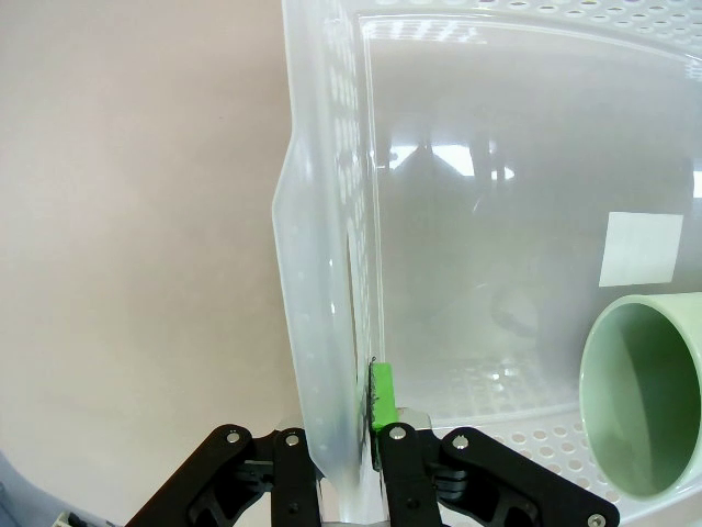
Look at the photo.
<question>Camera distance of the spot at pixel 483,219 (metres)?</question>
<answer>The spot at pixel 483,219 sits about 0.160 m away.</answer>
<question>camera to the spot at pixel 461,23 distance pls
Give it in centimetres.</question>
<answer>The depth is 13.2 cm.</answer>
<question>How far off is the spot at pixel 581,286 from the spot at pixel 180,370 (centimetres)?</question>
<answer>That's roughly 21.9 cm.</answer>
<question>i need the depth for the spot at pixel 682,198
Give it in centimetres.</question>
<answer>The camera is 14.7 cm from the spot at pixel 682,198.</answer>
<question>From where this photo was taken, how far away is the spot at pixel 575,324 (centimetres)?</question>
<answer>18.0 cm or so.</answer>
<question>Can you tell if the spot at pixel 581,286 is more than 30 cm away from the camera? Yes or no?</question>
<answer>No.</answer>
